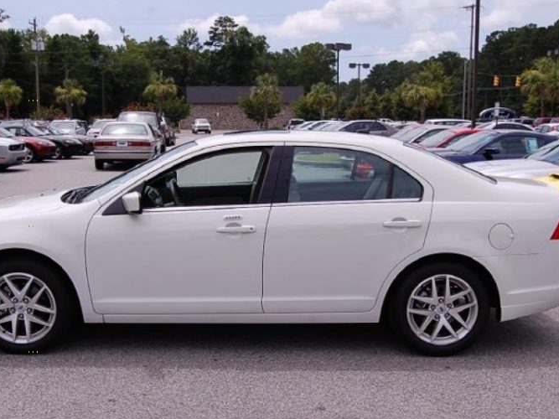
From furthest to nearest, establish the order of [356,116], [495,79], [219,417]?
[356,116] → [495,79] → [219,417]

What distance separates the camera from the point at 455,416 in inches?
168

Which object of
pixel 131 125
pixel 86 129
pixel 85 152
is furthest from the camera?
pixel 86 129

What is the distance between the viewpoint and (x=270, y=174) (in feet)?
17.5

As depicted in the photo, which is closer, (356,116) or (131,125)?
(131,125)

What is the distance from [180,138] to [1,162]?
1730 inches

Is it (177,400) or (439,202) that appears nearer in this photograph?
(177,400)

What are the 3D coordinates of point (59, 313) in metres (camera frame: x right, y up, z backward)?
(-1.59, -0.75, -5.17)

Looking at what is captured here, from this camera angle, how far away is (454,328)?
534 centimetres

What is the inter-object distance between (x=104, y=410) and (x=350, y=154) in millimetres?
2542

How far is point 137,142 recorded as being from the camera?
2293 cm

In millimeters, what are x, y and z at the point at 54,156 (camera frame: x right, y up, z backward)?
(-9280, 2197, -29763)

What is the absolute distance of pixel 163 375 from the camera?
489cm

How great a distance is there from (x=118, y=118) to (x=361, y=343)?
25681mm

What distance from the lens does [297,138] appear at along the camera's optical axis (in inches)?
215

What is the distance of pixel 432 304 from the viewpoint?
529 cm

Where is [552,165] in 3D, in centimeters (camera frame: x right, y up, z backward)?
(426, 68, -1143)

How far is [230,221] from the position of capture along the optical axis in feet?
16.9

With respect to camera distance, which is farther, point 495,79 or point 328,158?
point 495,79

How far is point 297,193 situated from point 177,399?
1.73 metres

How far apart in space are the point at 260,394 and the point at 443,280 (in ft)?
5.33

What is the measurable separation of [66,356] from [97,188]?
136cm

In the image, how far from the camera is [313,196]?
531 centimetres
